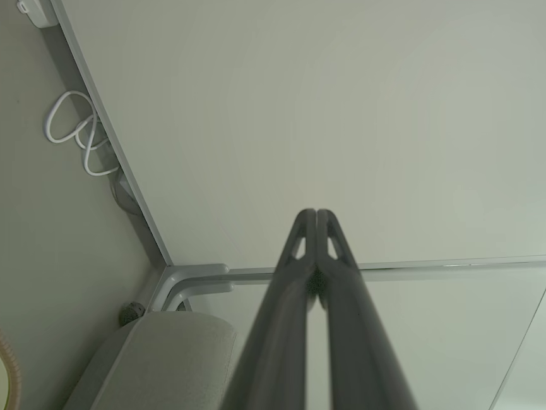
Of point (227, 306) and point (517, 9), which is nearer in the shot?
point (517, 9)

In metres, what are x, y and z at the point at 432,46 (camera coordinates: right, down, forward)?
(0.307, -0.309, 0.545)

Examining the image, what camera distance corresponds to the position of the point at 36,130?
2.126 feet

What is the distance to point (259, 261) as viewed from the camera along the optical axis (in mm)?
938

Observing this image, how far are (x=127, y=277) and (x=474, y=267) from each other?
981mm

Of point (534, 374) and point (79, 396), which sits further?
point (534, 374)

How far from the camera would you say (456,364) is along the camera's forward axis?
110.1 cm

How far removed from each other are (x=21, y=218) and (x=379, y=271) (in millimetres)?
839

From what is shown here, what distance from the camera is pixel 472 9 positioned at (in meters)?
0.498

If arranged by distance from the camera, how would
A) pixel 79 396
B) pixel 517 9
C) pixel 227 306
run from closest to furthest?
pixel 517 9, pixel 79 396, pixel 227 306

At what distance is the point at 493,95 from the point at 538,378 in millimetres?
1275

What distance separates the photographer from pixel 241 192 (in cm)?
80.0

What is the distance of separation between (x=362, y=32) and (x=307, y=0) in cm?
11.6

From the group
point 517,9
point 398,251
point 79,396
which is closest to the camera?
point 517,9

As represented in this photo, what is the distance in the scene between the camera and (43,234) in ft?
2.149

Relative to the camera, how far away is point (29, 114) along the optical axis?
0.633 m

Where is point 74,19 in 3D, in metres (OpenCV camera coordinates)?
(-0.373, -0.350, 0.617)

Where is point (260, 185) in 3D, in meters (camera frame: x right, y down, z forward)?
(-0.029, -0.049, 0.780)

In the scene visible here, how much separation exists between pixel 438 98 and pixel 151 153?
0.657 m

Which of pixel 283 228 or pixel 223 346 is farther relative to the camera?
pixel 283 228

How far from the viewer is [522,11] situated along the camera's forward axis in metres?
0.483

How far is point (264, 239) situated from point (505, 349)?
3.255 feet

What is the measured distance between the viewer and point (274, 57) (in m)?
0.604
